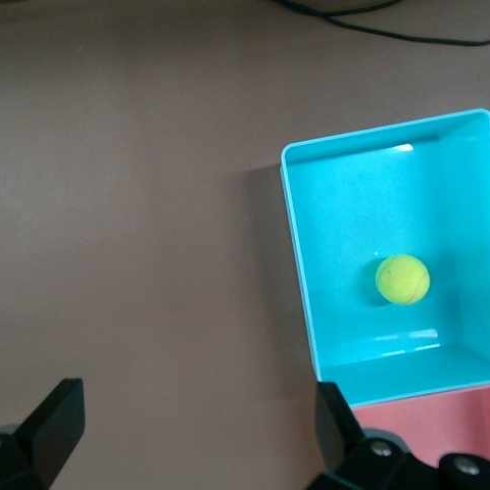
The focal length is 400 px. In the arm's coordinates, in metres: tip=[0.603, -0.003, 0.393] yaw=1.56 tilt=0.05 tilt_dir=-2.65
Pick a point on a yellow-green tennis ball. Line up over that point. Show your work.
Yellow-green tennis ball: pixel (402, 275)
Spot straight below the gripper: (226, 269)
Error right in the picture ≈ 0.224 m
Error up in the picture ≈ -0.004 m
Picture right, in the arm's axes = (cos(yaw), sin(yaw)) = (cos(1.56), sin(1.56)) = (0.011, 1.000)
Picture up, in the arm's axes = (-sin(yaw), cos(yaw)) = (-1.000, 0.011)
Move = error right × picture right + error up × picture up = 0.224 × (0.011, 1.000) + (-0.004) × (-1.000, 0.011) = (0.006, 0.224) m
New position = tip + move = (0.603, -0.003) + (0.006, 0.224) = (0.609, 0.221) m
Length of the move = √(0.006² + 0.224²) = 0.224 m
Already lined up (within 0.02 m)? 0.224 ≥ 0.02, so no
